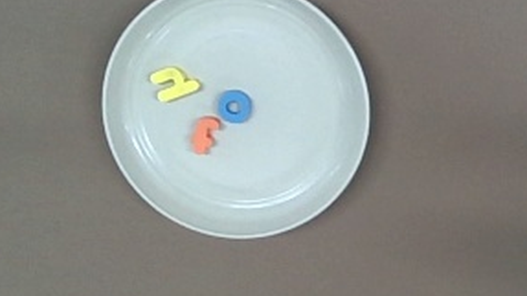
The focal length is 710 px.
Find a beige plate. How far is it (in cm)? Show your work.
Pixel: (292, 157)
Edge pixels: (101, 108), (370, 108)
Size in pixels = 370 − 101 = 269 px
Real size ≈ 20.0 cm
Distance from the camera = focal length × real size / size in pixels = 710 × 20.0 / 269 = 52.8 cm
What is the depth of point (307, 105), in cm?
54.5
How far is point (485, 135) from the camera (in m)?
0.555
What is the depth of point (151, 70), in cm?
54.0
